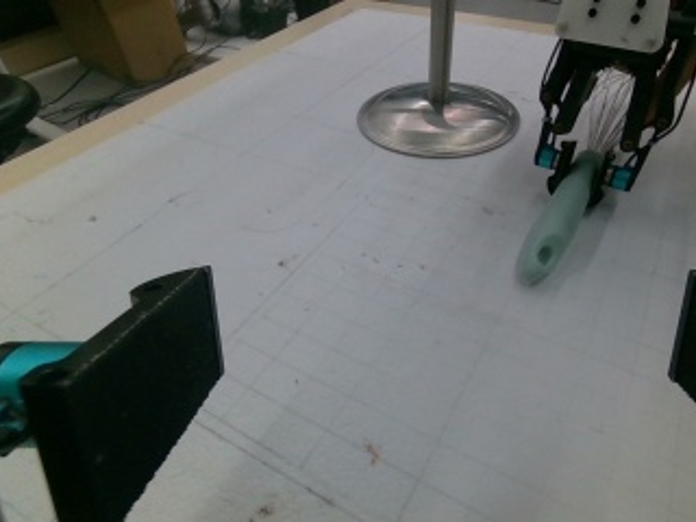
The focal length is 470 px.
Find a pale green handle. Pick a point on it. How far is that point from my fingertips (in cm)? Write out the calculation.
Where the fingertips would meet: pixel (438, 292), depth ≈ 11.4 cm
Pale green handle: pixel (549, 235), depth ≈ 28.5 cm
Forward = object depth - fingertip depth = 28.5 - 11.4 = 17.1 cm
Right of the fingertips ≈ 8.2 cm
Down from the fingertips ≈ -2.3 cm
Distance = √(forward² + right² + down²) = √(17.1² + 8.2² + (-2.3)²) = 19.1 cm
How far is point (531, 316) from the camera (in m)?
0.27
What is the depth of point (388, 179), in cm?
37.0
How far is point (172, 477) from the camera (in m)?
0.20
